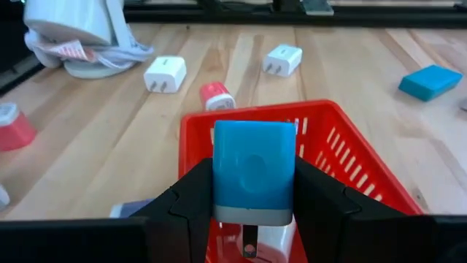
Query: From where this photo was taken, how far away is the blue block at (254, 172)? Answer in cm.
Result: The depth is 8.8 cm.
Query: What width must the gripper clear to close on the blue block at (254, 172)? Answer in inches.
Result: 1.2 in wide.
